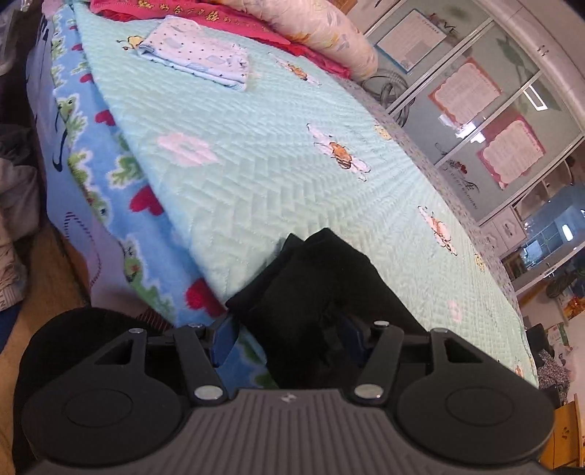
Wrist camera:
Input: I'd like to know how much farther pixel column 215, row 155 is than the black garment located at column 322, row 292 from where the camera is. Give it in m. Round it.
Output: 0.07
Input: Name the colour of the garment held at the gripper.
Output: The garment is black.
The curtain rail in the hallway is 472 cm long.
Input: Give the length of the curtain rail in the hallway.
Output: The curtain rail in the hallway is 472 cm long.
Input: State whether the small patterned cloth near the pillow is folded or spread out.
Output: Folded
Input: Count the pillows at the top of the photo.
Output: There is one pillow.
